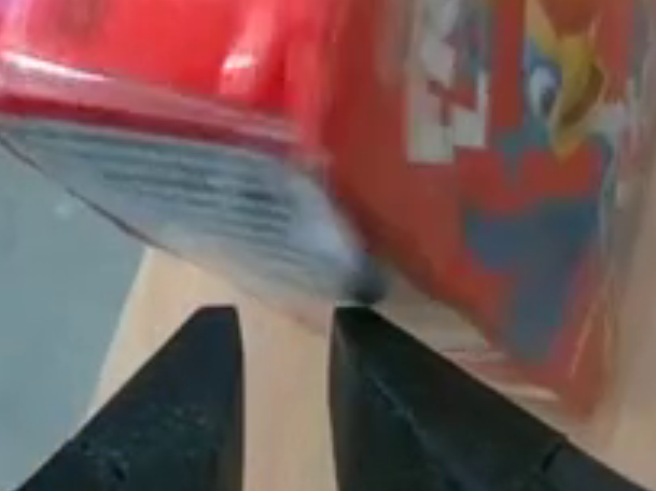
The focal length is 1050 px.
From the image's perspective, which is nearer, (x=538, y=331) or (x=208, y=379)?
(x=208, y=379)

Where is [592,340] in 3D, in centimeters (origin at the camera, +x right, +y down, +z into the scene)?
(3.9, 1.4, 16.5)

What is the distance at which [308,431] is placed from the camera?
19.6cm

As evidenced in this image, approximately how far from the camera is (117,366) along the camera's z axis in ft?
0.70

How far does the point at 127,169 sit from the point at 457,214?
33 millimetres

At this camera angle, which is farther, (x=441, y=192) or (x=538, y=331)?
(x=538, y=331)

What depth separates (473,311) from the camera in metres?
0.11

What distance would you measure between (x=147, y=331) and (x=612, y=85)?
0.11 meters

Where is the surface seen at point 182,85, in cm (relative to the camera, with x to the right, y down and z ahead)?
(-1.1, -1.2, 7.5)

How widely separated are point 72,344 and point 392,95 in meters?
1.33

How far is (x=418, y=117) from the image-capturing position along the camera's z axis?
90mm

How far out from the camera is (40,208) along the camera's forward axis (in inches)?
56.60

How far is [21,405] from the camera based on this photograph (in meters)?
1.36

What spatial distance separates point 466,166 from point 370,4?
0.03 m

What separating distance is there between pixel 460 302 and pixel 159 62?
0.05 metres

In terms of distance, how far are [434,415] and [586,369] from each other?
8.8cm

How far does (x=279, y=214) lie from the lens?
8.8cm

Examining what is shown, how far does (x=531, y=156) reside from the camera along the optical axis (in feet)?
0.39

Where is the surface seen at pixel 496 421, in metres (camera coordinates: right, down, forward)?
(0.012, 0.013, 0.081)

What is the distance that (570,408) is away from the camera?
16.8 cm
